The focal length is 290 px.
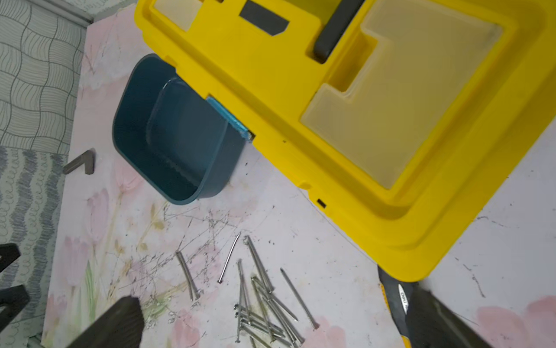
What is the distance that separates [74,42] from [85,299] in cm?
58.7

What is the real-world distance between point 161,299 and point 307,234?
0.281 meters

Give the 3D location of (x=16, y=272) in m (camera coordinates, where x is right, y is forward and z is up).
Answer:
(-0.582, 0.655, -0.201)

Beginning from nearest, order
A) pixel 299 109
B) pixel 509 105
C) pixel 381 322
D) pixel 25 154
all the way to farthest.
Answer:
1. pixel 509 105
2. pixel 299 109
3. pixel 381 322
4. pixel 25 154

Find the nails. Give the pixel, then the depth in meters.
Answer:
(264, 312), 0.394 meters

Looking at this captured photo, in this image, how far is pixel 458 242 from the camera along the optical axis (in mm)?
296

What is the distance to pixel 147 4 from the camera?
0.282 meters

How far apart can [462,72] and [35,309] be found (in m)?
0.920

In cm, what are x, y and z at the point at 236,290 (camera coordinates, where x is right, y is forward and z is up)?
(-5.9, 42.0, -14.7)

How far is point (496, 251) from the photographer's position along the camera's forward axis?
28.1cm

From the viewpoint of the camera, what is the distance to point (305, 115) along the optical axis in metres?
0.186

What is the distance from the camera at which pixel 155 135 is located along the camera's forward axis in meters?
0.529

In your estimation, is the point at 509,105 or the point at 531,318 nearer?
the point at 509,105

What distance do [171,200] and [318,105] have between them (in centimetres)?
29.0

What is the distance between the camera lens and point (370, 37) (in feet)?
0.560

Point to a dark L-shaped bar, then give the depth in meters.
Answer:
(82, 162), 0.637 meters

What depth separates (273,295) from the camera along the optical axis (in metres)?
0.390

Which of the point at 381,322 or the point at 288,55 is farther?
the point at 381,322

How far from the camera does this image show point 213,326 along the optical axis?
0.434 m

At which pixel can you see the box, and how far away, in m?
(175, 141), 0.503 m
